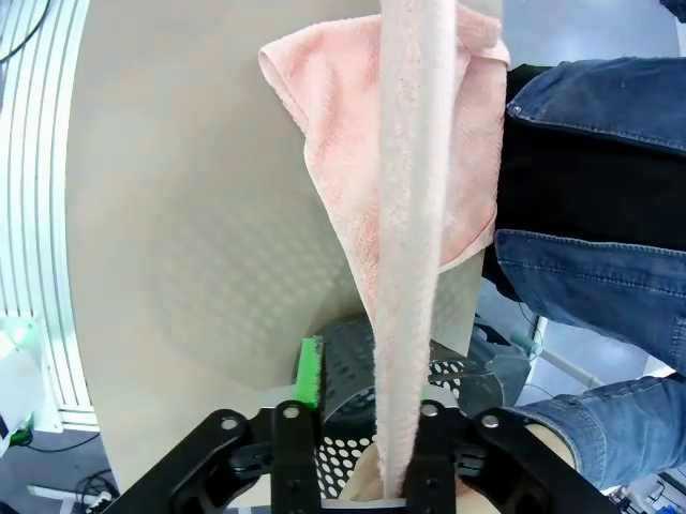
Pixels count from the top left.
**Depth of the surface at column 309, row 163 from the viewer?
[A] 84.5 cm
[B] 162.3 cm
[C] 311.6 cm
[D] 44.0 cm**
[D] 44.0 cm

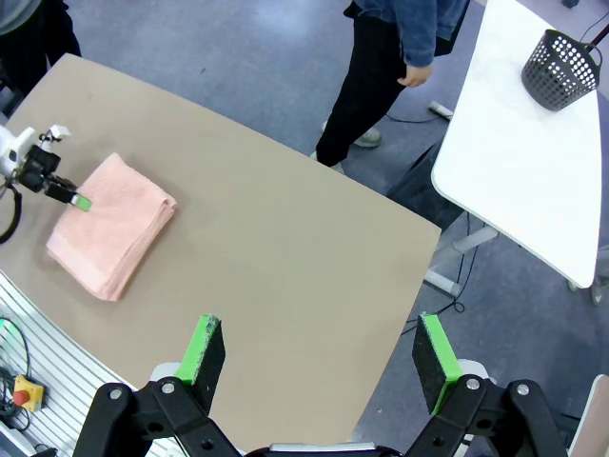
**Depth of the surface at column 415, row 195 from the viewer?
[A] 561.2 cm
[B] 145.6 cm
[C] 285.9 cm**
[B] 145.6 cm

